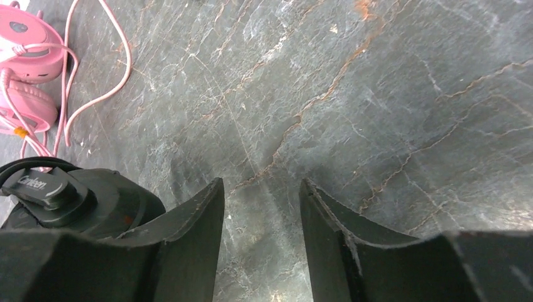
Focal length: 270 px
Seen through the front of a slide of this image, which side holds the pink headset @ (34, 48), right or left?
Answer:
Left.
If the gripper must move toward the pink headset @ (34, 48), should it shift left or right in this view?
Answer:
Left.
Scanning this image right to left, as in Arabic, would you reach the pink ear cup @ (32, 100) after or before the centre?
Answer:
After.
